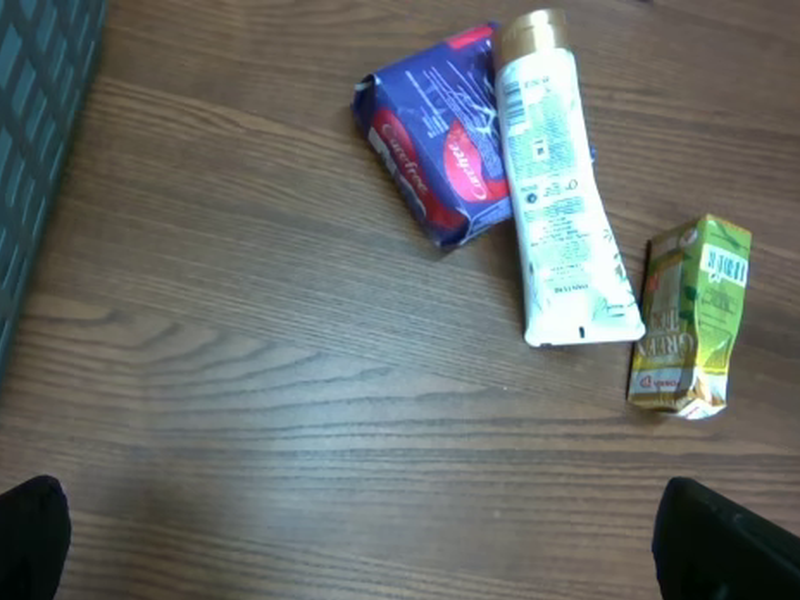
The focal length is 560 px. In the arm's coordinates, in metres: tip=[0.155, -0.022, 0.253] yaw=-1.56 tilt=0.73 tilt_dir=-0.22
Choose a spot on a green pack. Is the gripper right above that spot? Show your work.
Green pack: at (697, 275)
Where the gripper would land: (264, 470)
Gap right in the picture ≈ 0.278 m
Gap up in the picture ≈ 0.128 m
Picture right, in the arm's axes = (cos(yaw), sin(yaw)) = (cos(-1.56), sin(-1.56)) = (0.011, -1.000)
Picture up, in the arm's axes = (-sin(yaw), cos(yaw)) = (1.000, 0.011)
Move = gap right · picture right + gap up · picture up = 0.278 · (0.011, -1.000) + 0.128 · (1.000, 0.011) = (0.131, -0.277) m
Goal = tip + move = (0.155, -0.022) + (0.131, -0.277) = (0.286, -0.299) m
Distance to move = √(0.131² + (-0.277)²) = 0.306 m
Lined up (within 0.02 m)? 0.306 ≥ 0.02, so no
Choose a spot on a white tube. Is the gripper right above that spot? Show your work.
White tube: at (581, 304)
Where the gripper would land: (264, 470)
Gap right in the picture ≈ 0.196 m
Gap up in the picture ≈ 0.105 m
Picture right, in the arm's axes = (cos(yaw), sin(yaw)) = (cos(-1.56), sin(-1.56)) = (0.011, -1.000)
Picture up, in the arm's axes = (-sin(yaw), cos(yaw)) = (1.000, 0.011)
Move = gap right · picture right + gap up · picture up = 0.196 · (0.011, -1.000) + 0.105 · (1.000, 0.011) = (0.107, -0.195) m
Goal = tip + move = (0.155, -0.022) + (0.107, -0.195) = (0.262, -0.217) m
Distance to move = √(0.107² + (-0.195)²) = 0.222 m
Lined up (within 0.02 m)? 0.222 ≥ 0.02, so no
